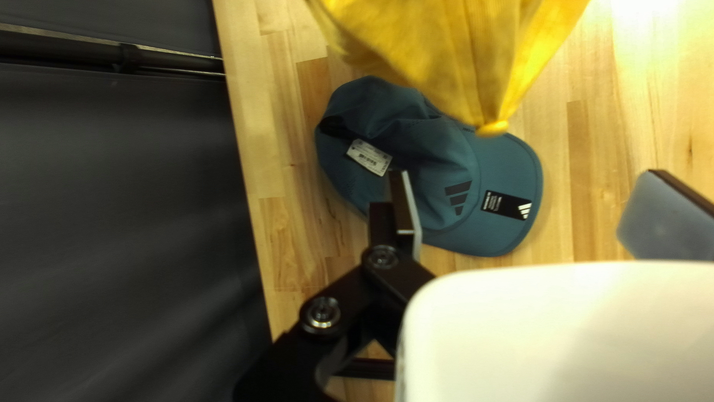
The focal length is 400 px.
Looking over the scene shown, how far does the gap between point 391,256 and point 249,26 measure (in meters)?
0.514

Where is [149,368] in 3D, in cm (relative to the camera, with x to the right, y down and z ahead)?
(-26.5, 22.7, 50.9)

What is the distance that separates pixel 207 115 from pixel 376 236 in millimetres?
538

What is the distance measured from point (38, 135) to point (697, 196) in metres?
0.482

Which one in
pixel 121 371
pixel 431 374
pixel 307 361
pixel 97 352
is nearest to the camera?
pixel 431 374

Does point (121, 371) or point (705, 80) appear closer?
point (705, 80)

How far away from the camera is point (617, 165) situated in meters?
0.436

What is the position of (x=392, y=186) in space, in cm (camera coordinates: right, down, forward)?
(1.3, -0.2, 12.8)

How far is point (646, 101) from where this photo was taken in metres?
0.417

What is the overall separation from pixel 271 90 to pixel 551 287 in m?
0.514

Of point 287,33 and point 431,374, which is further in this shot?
point 287,33

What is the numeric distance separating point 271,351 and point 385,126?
1.272 feet

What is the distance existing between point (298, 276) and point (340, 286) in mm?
496

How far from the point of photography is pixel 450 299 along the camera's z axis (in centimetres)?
7.2

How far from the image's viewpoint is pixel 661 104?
0.414m

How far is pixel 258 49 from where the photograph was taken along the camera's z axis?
0.532 metres

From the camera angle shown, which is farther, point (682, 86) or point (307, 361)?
point (682, 86)

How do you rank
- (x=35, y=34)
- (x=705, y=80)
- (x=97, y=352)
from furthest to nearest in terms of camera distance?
(x=97, y=352) → (x=705, y=80) → (x=35, y=34)

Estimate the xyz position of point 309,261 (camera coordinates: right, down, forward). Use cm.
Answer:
(-6.4, 9.8, 57.1)

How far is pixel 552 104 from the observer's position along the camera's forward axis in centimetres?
44.2

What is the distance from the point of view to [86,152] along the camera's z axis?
42.0cm

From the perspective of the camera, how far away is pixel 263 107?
54.7 centimetres

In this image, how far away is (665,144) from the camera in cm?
41.9
